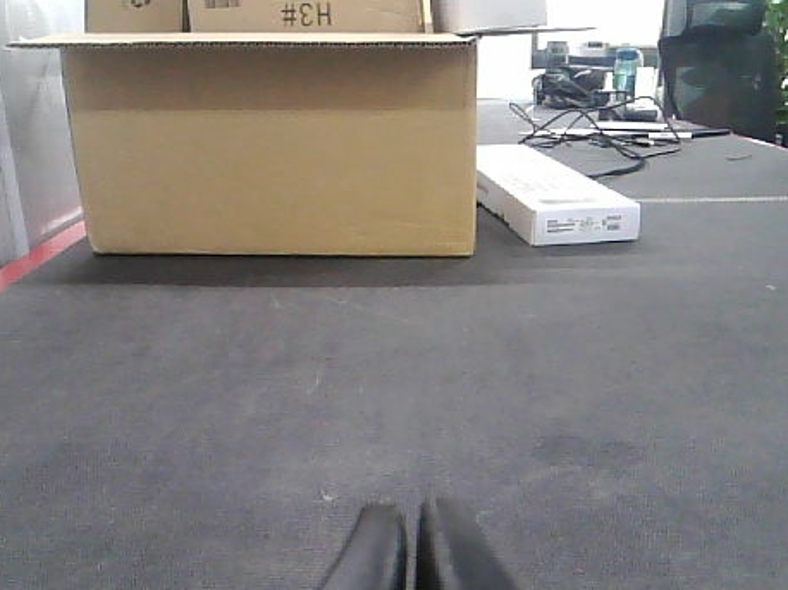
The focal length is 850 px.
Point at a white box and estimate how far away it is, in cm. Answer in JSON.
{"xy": [472, 0], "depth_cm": 83.6}
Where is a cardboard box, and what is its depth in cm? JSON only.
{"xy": [222, 143], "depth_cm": 94.4}
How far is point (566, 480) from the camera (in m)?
0.504
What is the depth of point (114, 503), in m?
0.486
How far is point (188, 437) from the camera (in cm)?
56.3
